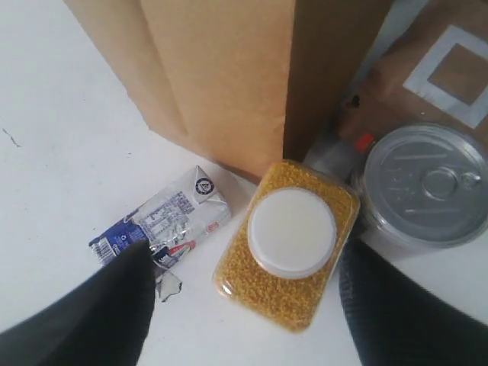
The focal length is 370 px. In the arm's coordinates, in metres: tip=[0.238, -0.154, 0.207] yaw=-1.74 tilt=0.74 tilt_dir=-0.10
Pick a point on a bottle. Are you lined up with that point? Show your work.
Bottle: pixel (287, 244)
Spot straight below the gripper: (254, 284)
Error right in the picture ≈ 0.016 m
Error up in the picture ≈ 0.015 m
Picture right, in the arm's axes = (cos(yaw), sin(yaw)) = (cos(-1.74), sin(-1.74)) = (-0.168, -0.986)
Picture up, in the arm's axes = (-sin(yaw), cos(yaw)) = (0.986, -0.168)
Move = error right × picture right + error up × picture up = 0.016 × (-0.168, -0.986) + 0.015 × (0.986, -0.168) = (0.012, -0.018) m
Target = tip + move = (0.238, -0.154) + (0.012, -0.018) = (0.250, -0.172) m
Length of the move = √(0.012² + (-0.018)²) = 0.022 m
Lined up (within 0.02 m)? 0.022 ≥ 0.02, so no
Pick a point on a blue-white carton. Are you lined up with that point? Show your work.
Blue-white carton: pixel (164, 221)
Spot straight below the gripper: (254, 284)
Error right in the picture ≈ -0.071 m
Error up in the picture ≈ 0.052 m
Picture right, in the arm's axes = (cos(yaw), sin(yaw)) = (cos(-1.74), sin(-1.74)) = (-0.168, -0.986)
Picture up, in the arm's axes = (-sin(yaw), cos(yaw)) = (0.986, -0.168)
Move = error right × picture right + error up × picture up = -0.071 × (-0.168, -0.986) + 0.052 × (0.986, -0.168) = (0.063, 0.061) m
Target = tip + move = (0.238, -0.154) + (0.063, 0.061) = (0.301, -0.093) m
Length of the move = √(0.063² + 0.061²) = 0.088 m
Lined up (within 0.02 m)? 0.088 ≥ 0.02, so no
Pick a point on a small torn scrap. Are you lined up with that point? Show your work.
Small torn scrap: pixel (168, 283)
Spot straight below the gripper: (254, 284)
Error right in the picture ≈ -0.076 m
Error up in the picture ≈ 0.011 m
Picture right, in the arm's axes = (cos(yaw), sin(yaw)) = (cos(-1.74), sin(-1.74)) = (-0.168, -0.986)
Picture up, in the arm's axes = (-sin(yaw), cos(yaw)) = (0.986, -0.168)
Move = error right × picture right + error up × picture up = -0.076 × (-0.168, -0.986) + 0.011 × (0.986, -0.168) = (0.024, 0.073) m
Target = tip + move = (0.238, -0.154) + (0.024, 0.073) = (0.262, -0.081) m
Length of the move = √(0.024² + 0.073²) = 0.077 m
Lined up (within 0.02 m)? 0.077 ≥ 0.02, so no
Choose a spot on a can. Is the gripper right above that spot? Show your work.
Can: pixel (423, 187)
Spot straight below the gripper: (254, 284)
Error right in the picture ≈ 0.097 m
Error up in the picture ≈ 0.054 m
Picture right, in the arm's axes = (cos(yaw), sin(yaw)) = (cos(-1.74), sin(-1.74)) = (-0.168, -0.986)
Picture up, in the arm's axes = (-sin(yaw), cos(yaw)) = (0.986, -0.168)
Move = error right × picture right + error up × picture up = 0.097 × (-0.168, -0.986) + 0.054 × (0.986, -0.168) = (0.037, -0.105) m
Target = tip + move = (0.238, -0.154) + (0.037, -0.105) = (0.275, -0.259) m
Length of the move = √(0.037² + (-0.105)²) = 0.111 m
Lined up (within 0.02 m)? 0.111 ≥ 0.02, so no
